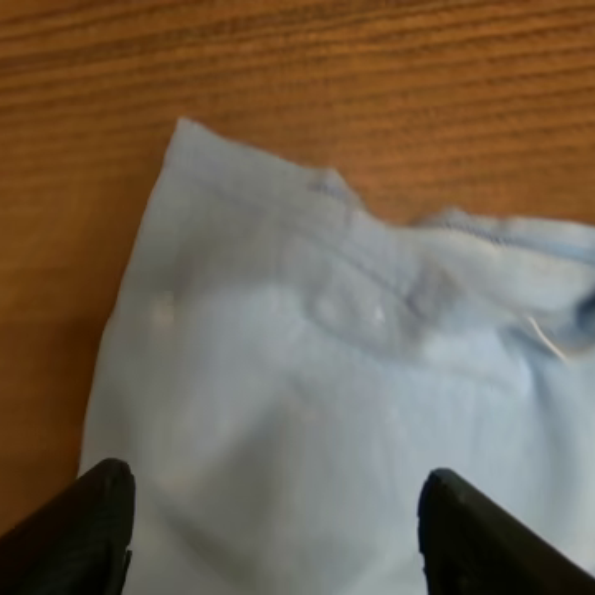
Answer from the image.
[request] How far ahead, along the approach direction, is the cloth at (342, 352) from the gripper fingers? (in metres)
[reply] 0.083
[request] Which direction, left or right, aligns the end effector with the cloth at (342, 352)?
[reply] right
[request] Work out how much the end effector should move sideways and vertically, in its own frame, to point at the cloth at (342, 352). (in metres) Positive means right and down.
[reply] 0.021, 0.023
